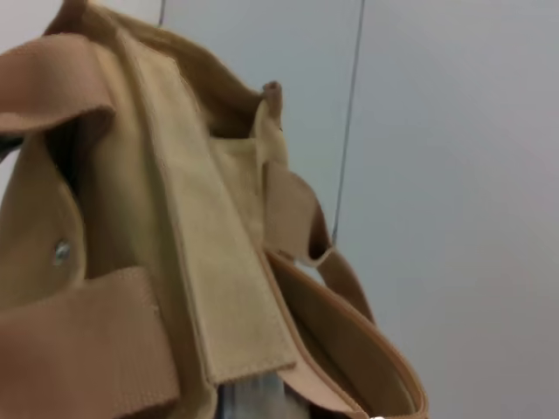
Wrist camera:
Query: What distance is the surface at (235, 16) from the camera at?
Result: 30.3 inches
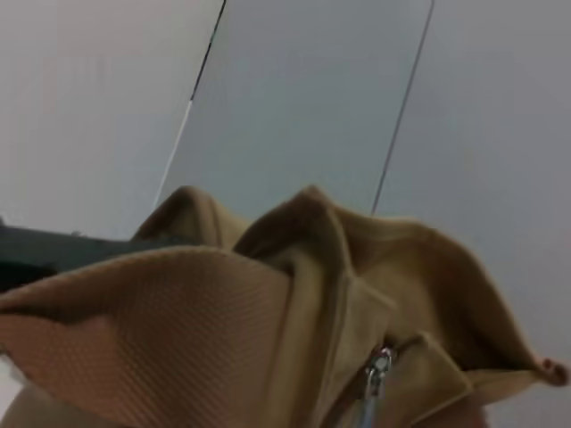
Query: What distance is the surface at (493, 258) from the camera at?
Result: 22.0 inches
